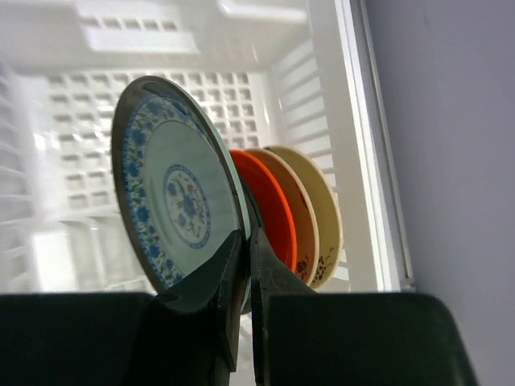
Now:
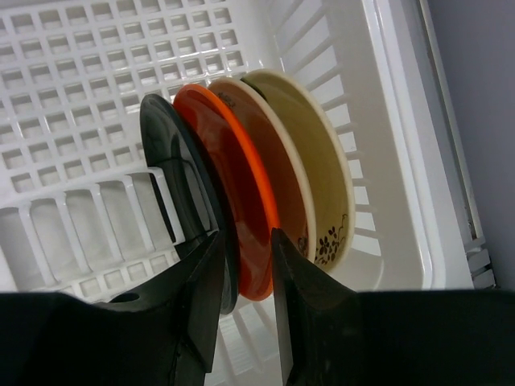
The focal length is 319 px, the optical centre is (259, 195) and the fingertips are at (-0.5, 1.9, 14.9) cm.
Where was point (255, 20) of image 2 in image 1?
[268, 101]
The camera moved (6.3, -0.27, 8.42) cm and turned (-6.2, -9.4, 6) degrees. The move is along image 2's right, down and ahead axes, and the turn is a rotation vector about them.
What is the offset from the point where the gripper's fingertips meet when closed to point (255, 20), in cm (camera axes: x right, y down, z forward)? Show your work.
Same point in image 1: (268, 101)
Lens distortion: small
With the camera's turn undone = (268, 101) rotated by (6.2, 9.4, -6) degrees = (310, 57)
Parallax in x = 310 - 255 = 55 px
Pixels from centre = 310 - 259 = 51 px
Depth = (focal length × move right - pixels from centre × move ahead) / parallax = (319 × 6.3 - 51 × 8.42) / 55 = (2009.7 - 429.42) / 55 = 1580.28 / 55 = 28.7 cm
Right of the camera ≈ -0.3 cm
Down from the camera ≈ -15.9 cm
From the fingertips = (right, down, depth) - fingertips = (-0.3, -15.9, 28.7) - (-0.5, 1.9, 14.9) = (0.2, -17.8, 13.8) cm
Is that point where the fingertips would close? no
